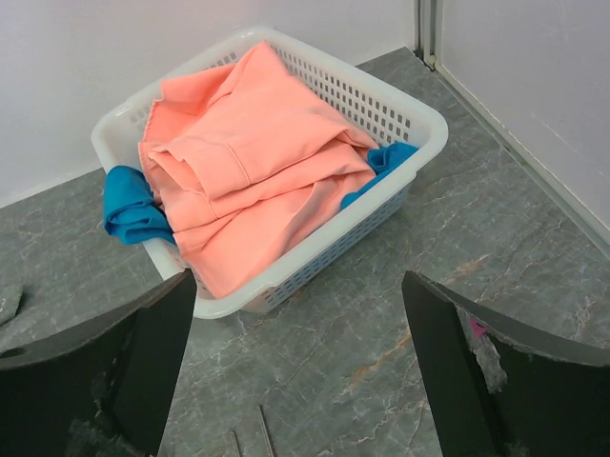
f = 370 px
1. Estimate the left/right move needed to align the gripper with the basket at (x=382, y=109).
3.2 in right
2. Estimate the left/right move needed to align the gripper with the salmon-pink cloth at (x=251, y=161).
1.7 in left
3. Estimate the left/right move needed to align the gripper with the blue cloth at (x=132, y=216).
5.8 in left
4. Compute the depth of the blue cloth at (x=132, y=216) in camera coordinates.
12.8 in
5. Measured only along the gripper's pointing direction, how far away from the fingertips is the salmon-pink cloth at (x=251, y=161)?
7.2 in
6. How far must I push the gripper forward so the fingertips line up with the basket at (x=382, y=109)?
9.6 in
